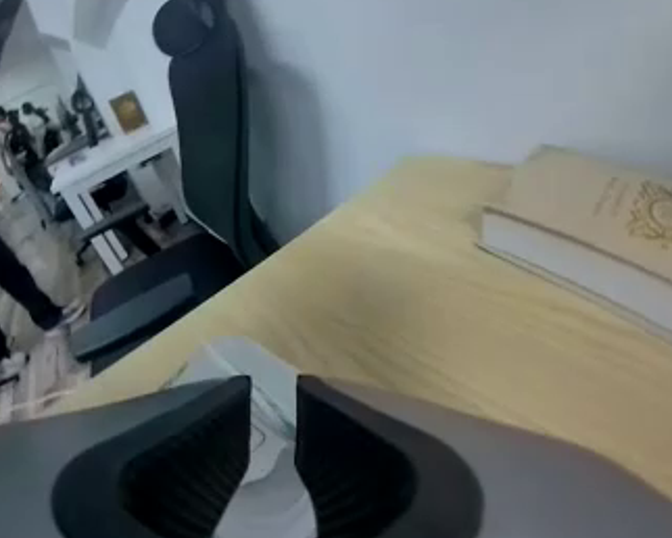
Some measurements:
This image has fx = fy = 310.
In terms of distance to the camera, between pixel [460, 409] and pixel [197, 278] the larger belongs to pixel [197, 278].
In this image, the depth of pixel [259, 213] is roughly 1.068 m.
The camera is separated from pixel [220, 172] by 0.603 m.
